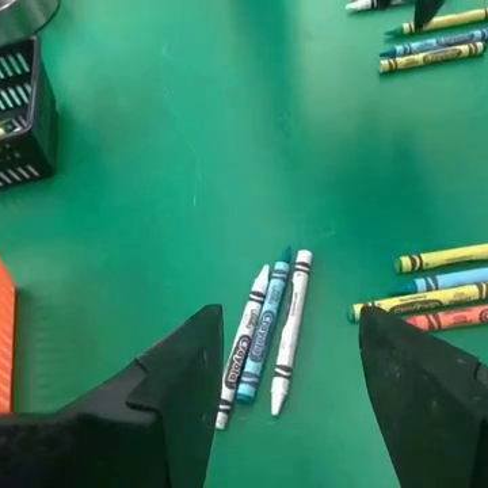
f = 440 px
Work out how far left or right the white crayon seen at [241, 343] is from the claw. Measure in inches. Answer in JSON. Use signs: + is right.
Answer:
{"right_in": -0.6}
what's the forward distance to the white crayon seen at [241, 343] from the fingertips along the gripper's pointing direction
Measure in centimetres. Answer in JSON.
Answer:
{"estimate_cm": 10.3}
